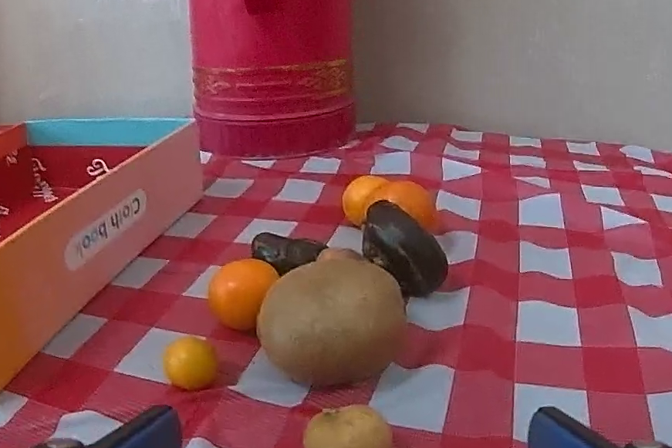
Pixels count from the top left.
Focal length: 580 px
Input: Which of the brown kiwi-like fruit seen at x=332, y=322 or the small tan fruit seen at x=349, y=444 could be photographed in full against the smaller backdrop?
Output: the small tan fruit
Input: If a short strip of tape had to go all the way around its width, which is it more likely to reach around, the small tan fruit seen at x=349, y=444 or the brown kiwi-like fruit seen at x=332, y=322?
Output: the small tan fruit
